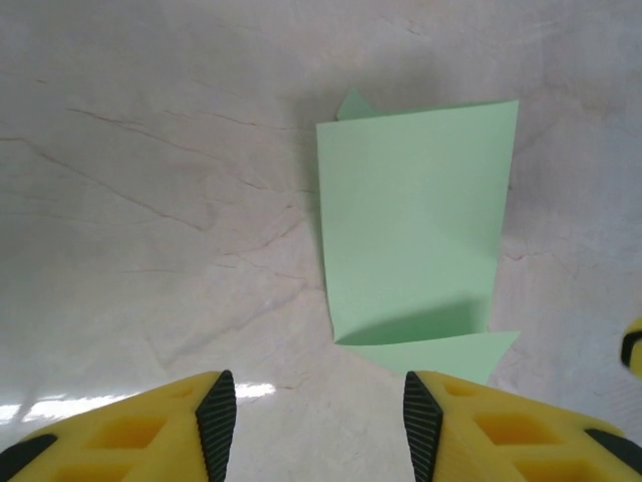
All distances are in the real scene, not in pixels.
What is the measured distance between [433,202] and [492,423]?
0.422 feet

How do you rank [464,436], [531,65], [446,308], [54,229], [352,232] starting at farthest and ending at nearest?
[531,65], [446,308], [352,232], [54,229], [464,436]

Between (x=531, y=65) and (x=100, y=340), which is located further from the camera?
(x=531, y=65)

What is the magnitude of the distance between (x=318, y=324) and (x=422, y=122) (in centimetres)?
10.0

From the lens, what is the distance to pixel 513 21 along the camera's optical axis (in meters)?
0.241

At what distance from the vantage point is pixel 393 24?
0.186m

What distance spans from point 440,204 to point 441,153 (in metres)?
0.025

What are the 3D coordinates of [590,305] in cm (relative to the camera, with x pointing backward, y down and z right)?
(-37.1, 6.0, 26.2)

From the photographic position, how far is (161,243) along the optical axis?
137mm

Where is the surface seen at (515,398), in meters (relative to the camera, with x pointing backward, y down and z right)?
(-0.073, 0.029, 0.037)

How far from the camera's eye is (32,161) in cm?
11.3

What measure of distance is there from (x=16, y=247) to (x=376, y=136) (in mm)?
131

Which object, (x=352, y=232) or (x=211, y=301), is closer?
(x=211, y=301)

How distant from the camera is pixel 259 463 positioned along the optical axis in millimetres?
174

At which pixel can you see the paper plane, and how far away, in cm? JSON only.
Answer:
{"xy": [416, 221], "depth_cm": 18.8}

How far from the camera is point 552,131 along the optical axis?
11.28 inches

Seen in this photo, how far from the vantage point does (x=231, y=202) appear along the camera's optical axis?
0.494 feet

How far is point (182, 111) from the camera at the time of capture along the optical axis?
0.445ft
